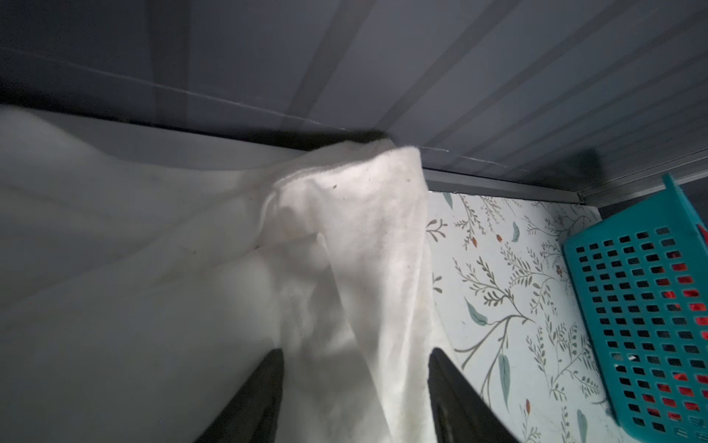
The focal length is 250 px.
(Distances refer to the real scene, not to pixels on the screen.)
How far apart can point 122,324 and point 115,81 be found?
8.8cm

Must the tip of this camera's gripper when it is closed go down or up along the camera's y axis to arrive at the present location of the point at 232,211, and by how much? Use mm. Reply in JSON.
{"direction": "up", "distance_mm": 55}

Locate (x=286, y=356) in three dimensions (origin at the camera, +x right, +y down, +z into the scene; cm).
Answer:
(-2.5, 4.7, 9.3)

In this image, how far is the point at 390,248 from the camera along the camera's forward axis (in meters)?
0.130

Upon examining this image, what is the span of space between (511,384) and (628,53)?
213 mm

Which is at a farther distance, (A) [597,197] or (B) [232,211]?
(A) [597,197]

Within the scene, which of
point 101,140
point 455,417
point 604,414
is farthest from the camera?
point 604,414

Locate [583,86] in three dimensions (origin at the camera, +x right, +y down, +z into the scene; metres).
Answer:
(0.155, -0.085, 0.168)

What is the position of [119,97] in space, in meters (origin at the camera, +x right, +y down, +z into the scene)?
(-0.100, -0.049, 0.105)

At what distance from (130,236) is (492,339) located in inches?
8.81

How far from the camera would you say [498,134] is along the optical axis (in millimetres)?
206

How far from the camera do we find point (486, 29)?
11.1cm

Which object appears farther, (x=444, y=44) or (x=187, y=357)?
(x=444, y=44)

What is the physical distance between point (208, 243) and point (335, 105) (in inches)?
3.58

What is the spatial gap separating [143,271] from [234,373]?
0.046 m

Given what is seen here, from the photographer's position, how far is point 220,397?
8.6cm

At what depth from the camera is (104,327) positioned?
0.078m

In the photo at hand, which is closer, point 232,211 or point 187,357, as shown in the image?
point 187,357

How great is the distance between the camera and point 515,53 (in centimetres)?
12.8

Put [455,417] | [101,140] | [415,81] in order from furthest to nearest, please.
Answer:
[415,81], [101,140], [455,417]

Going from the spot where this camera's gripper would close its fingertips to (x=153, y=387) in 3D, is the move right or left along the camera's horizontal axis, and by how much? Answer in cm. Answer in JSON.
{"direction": "left", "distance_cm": 6.4}

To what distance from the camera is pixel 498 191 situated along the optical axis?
0.967 feet

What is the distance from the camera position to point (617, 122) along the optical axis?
23.1 cm

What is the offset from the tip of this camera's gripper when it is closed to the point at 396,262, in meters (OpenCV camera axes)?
(0.022, -0.031, 0.034)

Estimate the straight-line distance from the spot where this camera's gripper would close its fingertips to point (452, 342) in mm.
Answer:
97

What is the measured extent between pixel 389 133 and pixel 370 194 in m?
0.058

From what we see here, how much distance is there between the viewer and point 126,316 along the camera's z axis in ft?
0.264
